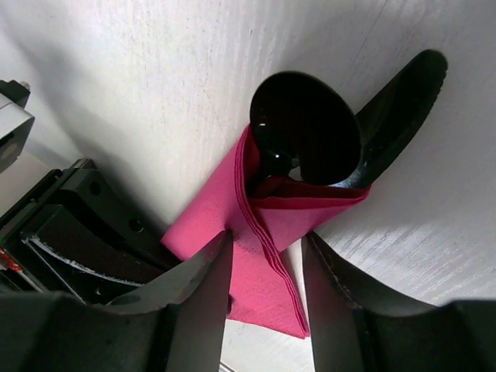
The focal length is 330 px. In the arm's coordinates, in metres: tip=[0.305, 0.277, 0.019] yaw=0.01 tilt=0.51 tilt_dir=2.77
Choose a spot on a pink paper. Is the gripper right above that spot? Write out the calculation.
Pink paper: pixel (288, 208)
Spot straight below the gripper: (266, 239)
Error right in the image ≈ 0.012 m
Error up in the image ≈ 0.029 m
Image right, in the arm's axes = (cos(yaw), sin(yaw)) = (cos(0.01), sin(0.01)) = (1.000, 0.010)
Image up, in the arm's axes = (-sin(yaw), cos(yaw)) = (-0.010, 1.000)
Move = error right * image right + error up * image up = 0.012 * (1.000, 0.010) + 0.029 * (-0.010, 1.000) = (0.012, 0.029) m
Target = tip + move = (0.305, 0.277) + (0.012, 0.029) = (0.317, 0.306) m
Length of the move = sqrt(0.012^2 + 0.029^2) = 0.031 m
Lined up (within 0.02 m)? 0.031 >= 0.02, so no
